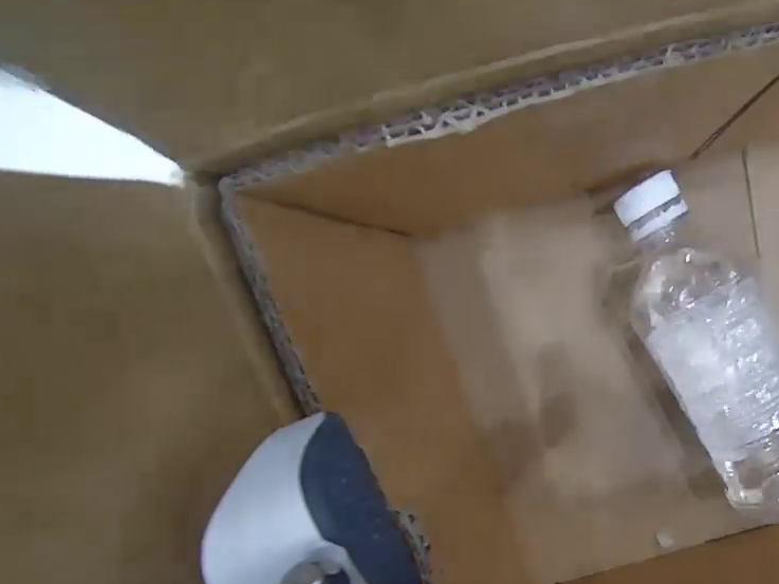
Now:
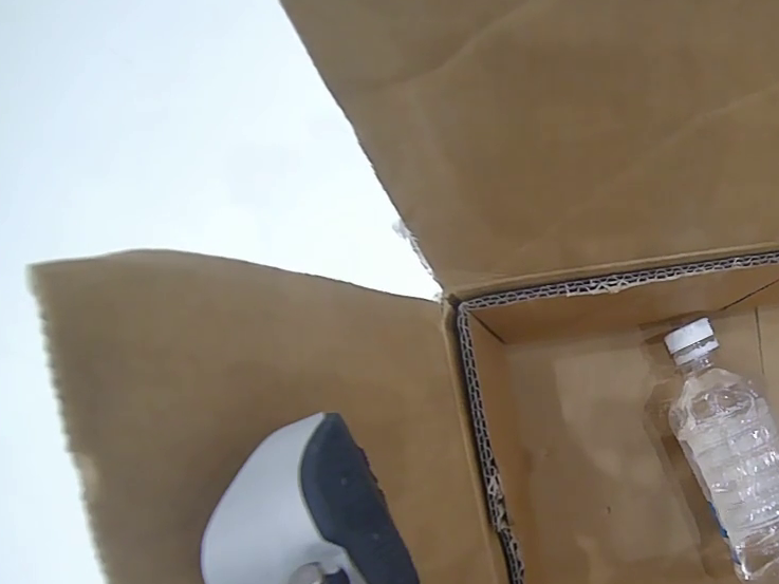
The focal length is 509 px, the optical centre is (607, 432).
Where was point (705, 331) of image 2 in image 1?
[668, 189]
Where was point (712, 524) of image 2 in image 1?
[694, 441]
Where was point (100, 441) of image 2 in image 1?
out of view
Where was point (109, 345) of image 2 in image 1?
out of view
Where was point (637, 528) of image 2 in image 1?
[608, 450]
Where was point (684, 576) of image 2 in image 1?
[669, 499]
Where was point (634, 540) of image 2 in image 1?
[606, 463]
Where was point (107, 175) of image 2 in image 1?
out of view
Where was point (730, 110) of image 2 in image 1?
out of view
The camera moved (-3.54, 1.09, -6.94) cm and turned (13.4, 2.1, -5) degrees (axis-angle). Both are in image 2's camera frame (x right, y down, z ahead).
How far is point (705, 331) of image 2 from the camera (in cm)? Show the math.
In image 1: (668, 189)
Lens distortion: small
Without the rotation = (668, 189) rotated by (-13.4, -2.1, 5) degrees = (660, 328)
Shift in x = 660 - 705 = -45 px
Pixels from centre = 660 - 607 = 53 px
Depth = (focal length · move right - pixels from centre · move ahead) / shift = (509 · (-3.54) - 53 · (-6.94)) / (-45) = (-1801.86 - (-367.82)) / (-45) = -1434.04 / (-45) = 31.9 cm
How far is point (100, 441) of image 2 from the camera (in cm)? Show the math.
In image 1: out of view, so can't triangulate
Estimated depth ≈ 7.5 cm
